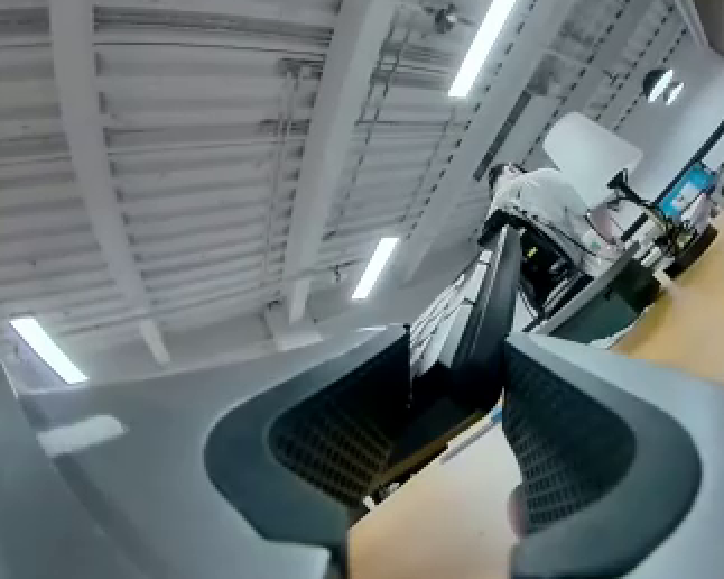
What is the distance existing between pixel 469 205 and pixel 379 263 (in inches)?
69.41

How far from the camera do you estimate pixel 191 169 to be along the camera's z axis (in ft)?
7.990

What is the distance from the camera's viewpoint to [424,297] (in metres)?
5.366

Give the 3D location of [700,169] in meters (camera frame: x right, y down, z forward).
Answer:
(1.916, -0.553, 1.227)

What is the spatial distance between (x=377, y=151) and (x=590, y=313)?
116.07 inches

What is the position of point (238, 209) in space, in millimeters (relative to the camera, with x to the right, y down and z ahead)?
(-1108, -648, 3020)

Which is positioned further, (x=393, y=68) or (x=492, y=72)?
(x=492, y=72)

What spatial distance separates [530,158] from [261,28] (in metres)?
3.816

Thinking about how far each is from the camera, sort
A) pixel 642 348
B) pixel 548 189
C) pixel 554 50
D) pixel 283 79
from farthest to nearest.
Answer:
pixel 554 50
pixel 283 79
pixel 548 189
pixel 642 348

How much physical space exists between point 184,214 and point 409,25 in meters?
2.349

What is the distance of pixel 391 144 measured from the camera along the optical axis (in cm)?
309.4

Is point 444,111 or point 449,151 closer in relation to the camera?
point 444,111

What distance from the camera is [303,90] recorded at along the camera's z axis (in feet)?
7.250

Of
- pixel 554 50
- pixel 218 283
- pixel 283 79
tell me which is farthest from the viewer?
pixel 218 283

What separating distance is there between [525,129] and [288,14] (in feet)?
10.403

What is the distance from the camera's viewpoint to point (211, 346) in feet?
14.239

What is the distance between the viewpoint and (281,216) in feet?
10.981

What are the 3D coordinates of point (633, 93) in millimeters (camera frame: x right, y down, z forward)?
(3702, -2546, 3105)

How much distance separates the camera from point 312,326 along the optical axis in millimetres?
4837

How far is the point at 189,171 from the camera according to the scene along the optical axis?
2.449 meters

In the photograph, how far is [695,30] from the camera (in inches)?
79.76

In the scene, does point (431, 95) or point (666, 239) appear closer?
point (666, 239)

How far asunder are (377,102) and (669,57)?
13.768 ft
